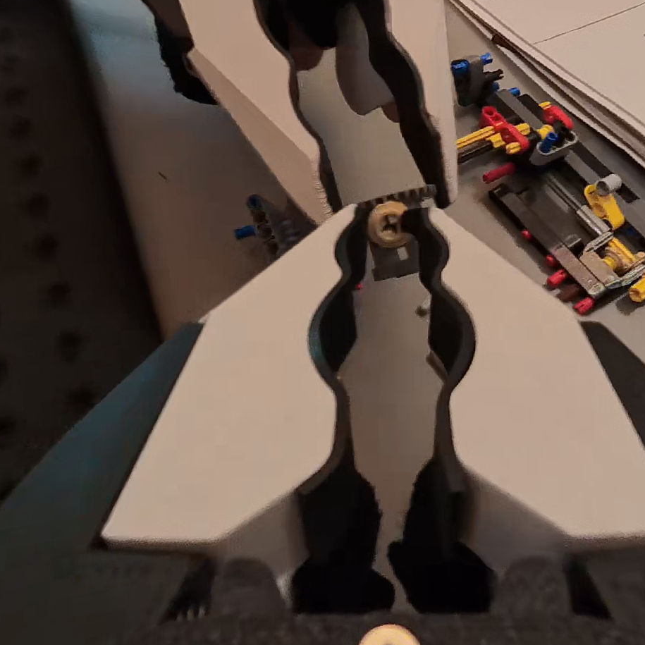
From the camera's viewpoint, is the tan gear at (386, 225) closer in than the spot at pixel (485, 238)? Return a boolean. True
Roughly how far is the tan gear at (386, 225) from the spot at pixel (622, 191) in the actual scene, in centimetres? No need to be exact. They're about 17 cm apart.
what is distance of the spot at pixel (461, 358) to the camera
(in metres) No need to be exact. Approximately 0.09 m.
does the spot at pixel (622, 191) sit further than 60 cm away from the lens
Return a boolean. False
